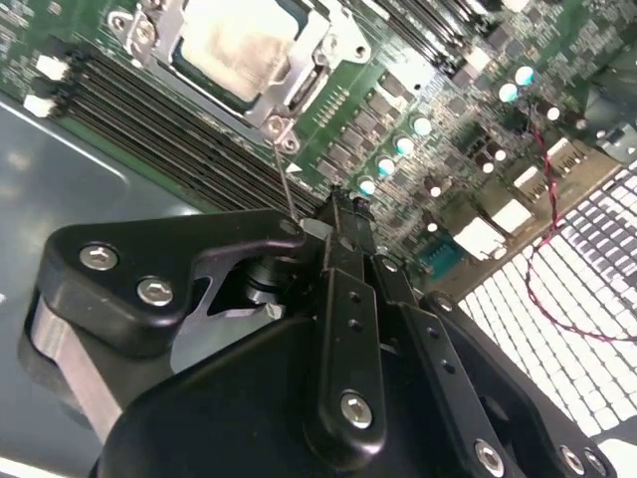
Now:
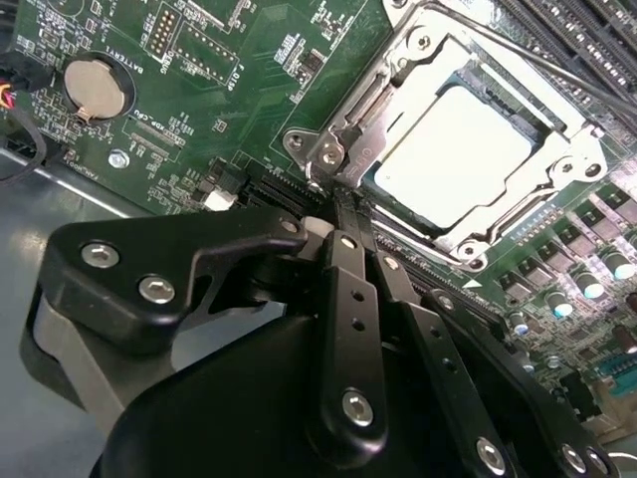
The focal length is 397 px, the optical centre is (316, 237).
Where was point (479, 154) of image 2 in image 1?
[259, 30]
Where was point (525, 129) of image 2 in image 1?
[290, 7]
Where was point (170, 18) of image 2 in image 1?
out of view
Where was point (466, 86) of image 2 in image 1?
out of view
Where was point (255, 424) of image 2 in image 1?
on the gripper
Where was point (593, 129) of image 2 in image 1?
[342, 8]
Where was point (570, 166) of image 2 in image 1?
[337, 44]
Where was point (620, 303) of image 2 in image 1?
[420, 187]
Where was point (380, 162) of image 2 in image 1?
[183, 37]
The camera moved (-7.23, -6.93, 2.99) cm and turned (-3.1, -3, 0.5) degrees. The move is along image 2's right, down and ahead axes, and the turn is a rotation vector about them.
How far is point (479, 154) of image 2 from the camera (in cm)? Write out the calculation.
In image 1: (259, 30)
Lens distortion: small
Corrected for the turn = (259, 30) rotated by (3.1, 3, -0.5) degrees = (277, 4)
Disparity in x = 277 - 479 = -202 px
Pixels from centre = 277 - 316 = -39 px
Depth = (focal length * move right - pixels from centre * move ahead) / disparity = (397 * (-7.23) - (-39) * 2.99) / (-202) = (-2870.31 - (-116.61)) / (-202) = -2753.7 / (-202) = 13.6 cm
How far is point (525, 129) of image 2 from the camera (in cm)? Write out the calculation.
In image 1: (290, 7)
Lens distortion: small
Corrected for the turn = (290, 7) rotated by (3.1, 3, -0.5) degrees = (308, -22)
Disparity in x = 308 - 525 = -217 px
Pixels from centre = 308 - 316 = -8 px
Depth = (focal length * move right - pixels from centre * move ahead) / disparity = (397 * (-7.23) - (-8) * 2.99) / (-217) = (-2870.31 - (-23.92)) / (-217) = -2846.39 / (-217) = 13.1 cm
